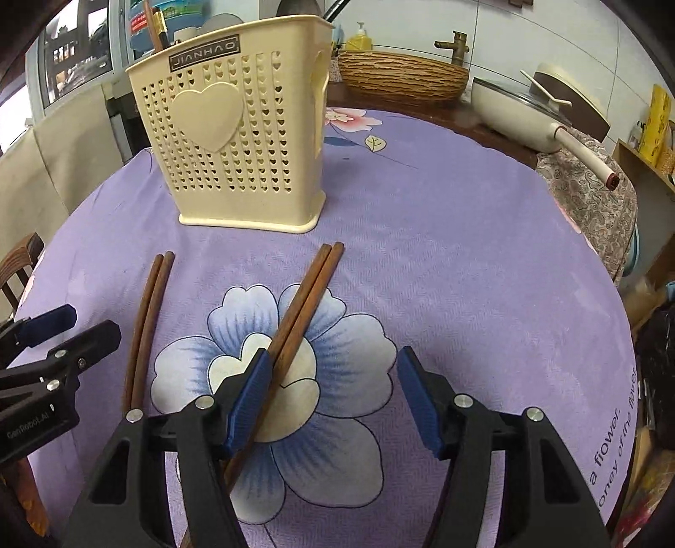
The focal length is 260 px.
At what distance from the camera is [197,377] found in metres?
0.12

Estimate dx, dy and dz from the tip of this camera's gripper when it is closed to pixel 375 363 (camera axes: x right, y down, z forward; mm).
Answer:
(19, 5, 1)

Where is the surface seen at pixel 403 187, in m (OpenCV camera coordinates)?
(0.066, -0.097, 0.237)

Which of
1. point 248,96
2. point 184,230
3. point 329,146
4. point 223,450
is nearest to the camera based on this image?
point 223,450

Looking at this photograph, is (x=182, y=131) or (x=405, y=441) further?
(x=182, y=131)

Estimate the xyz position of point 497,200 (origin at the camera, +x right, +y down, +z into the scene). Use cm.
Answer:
(17.0, -8.9, 22.5)

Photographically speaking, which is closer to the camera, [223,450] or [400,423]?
[223,450]

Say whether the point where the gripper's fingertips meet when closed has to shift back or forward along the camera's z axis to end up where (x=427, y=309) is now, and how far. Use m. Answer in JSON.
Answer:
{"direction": "forward", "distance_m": 0.020}

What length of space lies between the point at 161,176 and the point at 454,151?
409mm

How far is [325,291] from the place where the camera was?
160 millimetres

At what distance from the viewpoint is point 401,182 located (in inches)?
9.57

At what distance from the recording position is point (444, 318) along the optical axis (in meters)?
0.14

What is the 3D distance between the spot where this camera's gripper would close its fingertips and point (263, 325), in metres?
0.05

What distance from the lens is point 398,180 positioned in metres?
0.25

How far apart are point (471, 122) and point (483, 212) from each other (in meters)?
0.47

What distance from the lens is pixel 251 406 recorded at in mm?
86

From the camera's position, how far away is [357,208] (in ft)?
0.70

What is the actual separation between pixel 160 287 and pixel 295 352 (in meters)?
0.11

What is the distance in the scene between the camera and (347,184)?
24.0cm

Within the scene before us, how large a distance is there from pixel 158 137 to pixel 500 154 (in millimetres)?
447

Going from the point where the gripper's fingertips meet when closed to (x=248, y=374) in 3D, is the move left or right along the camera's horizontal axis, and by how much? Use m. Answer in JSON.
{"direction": "left", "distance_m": 0.036}

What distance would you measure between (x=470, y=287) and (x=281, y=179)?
14.6cm

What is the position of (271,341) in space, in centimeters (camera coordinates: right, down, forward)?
(-3.6, 3.1, 13.8)

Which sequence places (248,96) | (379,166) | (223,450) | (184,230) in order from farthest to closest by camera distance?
(379,166) → (184,230) → (248,96) → (223,450)

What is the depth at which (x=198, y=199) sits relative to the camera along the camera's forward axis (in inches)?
7.19

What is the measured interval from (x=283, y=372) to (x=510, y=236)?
0.692 feet

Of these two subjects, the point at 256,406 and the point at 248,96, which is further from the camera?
the point at 248,96
